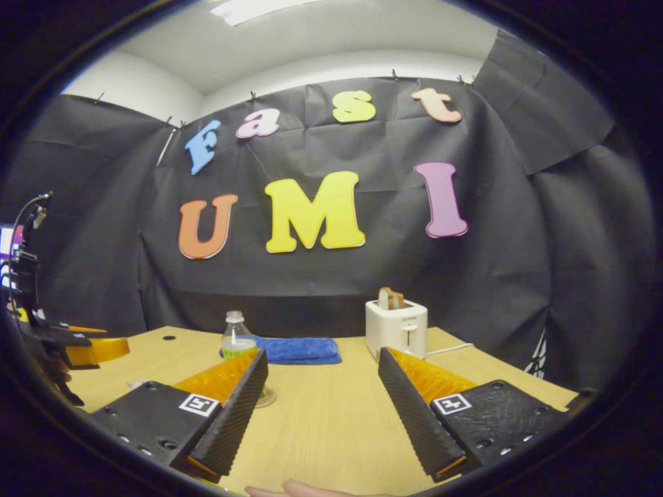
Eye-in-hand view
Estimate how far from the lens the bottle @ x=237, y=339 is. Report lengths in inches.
12.9
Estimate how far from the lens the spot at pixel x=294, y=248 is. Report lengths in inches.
30.1
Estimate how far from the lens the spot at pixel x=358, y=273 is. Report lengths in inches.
27.8
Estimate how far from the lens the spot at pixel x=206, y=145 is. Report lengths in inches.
37.9
